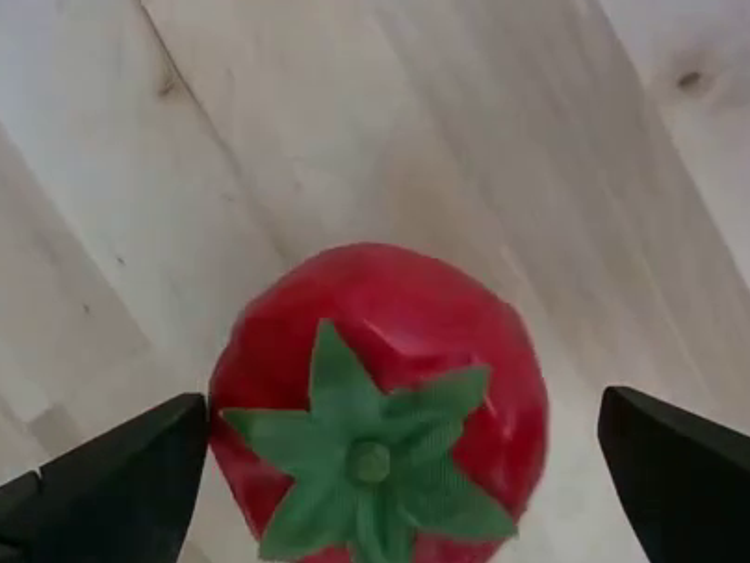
hand-cam up/down offset from the gripper axis to the red toy tomato - 0.013 meters up.
the red toy tomato L-R distance from jaws - 0.008 meters to the left.
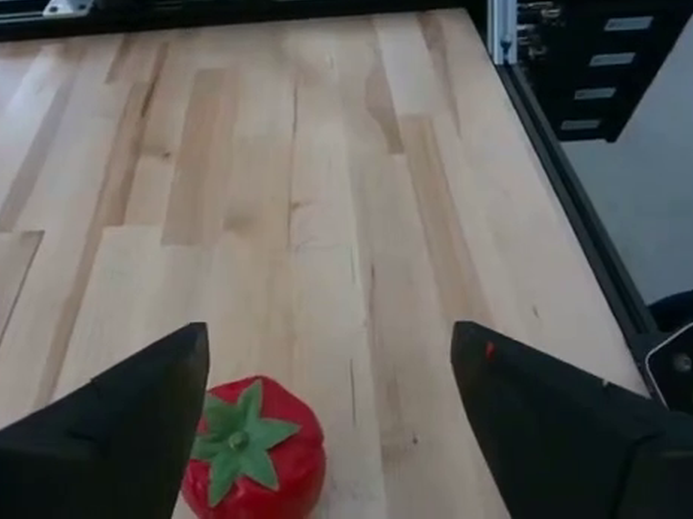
hand-cam up/down offset from the gripper axis to the red toy tomato - 0.084 meters down.
the red toy tomato L-R distance from jaws - 0.024 meters to the left.
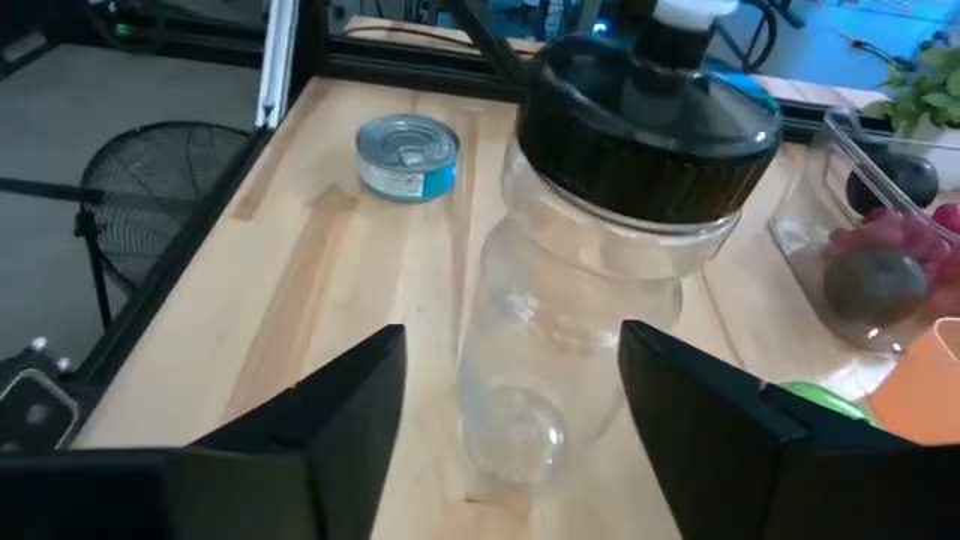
hand-cam up/down offset from the gripper axis to the black ribbed lid - 0.045 meters up.
the black ribbed lid L-R distance from jaws - 0.027 meters to the right.
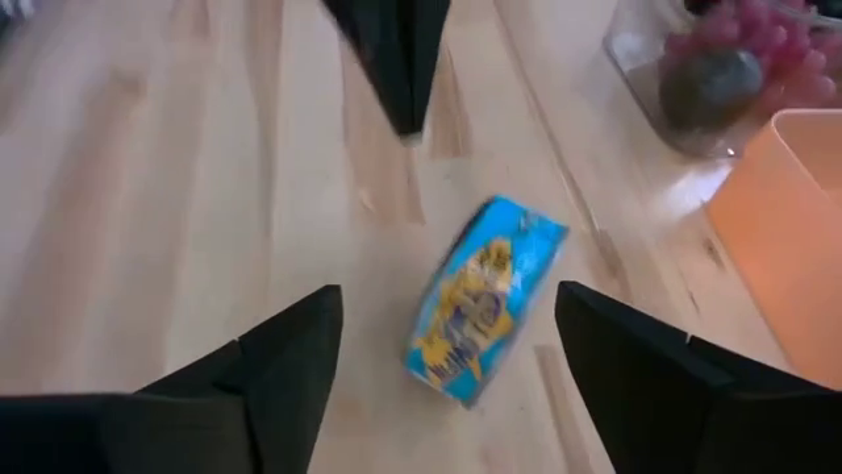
the orange bin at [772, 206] L-R distance from jaws - 0.176 meters to the right.
